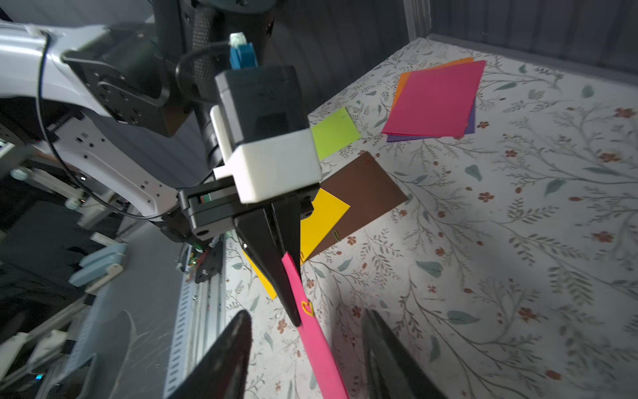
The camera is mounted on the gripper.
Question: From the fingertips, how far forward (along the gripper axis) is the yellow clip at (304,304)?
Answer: I'd say 3.9 cm.

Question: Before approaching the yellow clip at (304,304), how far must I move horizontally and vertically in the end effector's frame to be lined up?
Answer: It's 0.4 cm left and 3.7 cm down in the gripper's frame.

